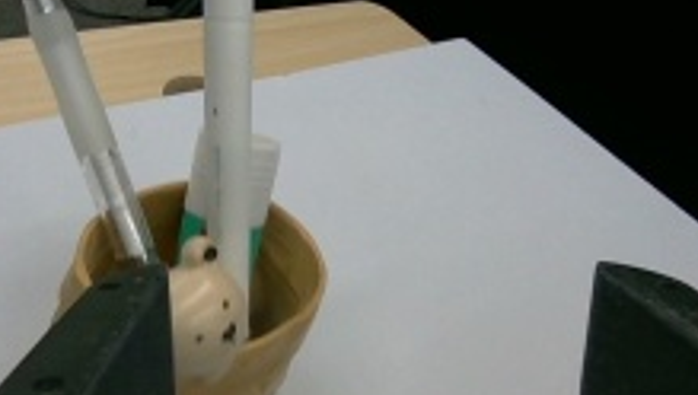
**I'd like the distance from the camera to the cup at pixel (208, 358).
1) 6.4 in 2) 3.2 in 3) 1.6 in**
1)

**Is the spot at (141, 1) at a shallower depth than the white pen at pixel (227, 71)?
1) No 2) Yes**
1)

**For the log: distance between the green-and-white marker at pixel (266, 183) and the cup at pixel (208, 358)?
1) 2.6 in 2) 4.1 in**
1)

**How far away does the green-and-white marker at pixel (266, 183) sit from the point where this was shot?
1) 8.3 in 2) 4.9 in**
1)

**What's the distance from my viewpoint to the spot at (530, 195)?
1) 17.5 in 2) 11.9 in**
1)

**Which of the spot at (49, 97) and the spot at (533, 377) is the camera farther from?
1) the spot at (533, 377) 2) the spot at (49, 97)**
2)

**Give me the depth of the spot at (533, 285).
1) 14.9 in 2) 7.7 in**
1)

